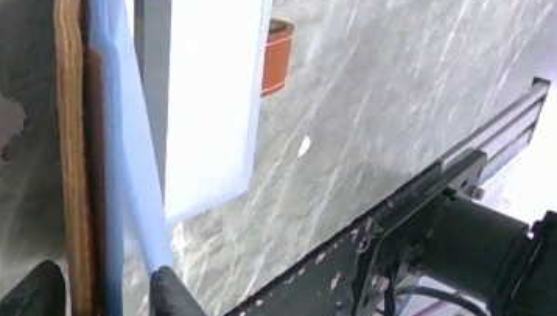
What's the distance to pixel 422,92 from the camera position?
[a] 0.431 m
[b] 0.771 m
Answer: [a] 0.431 m
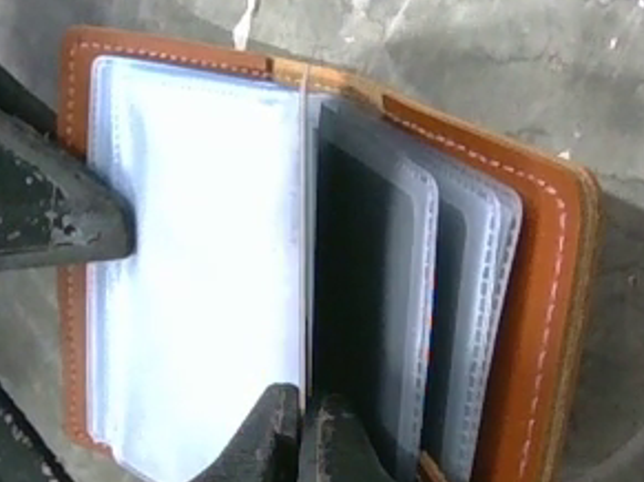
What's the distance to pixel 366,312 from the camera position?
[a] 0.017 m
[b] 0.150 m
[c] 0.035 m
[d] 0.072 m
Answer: [b] 0.150 m
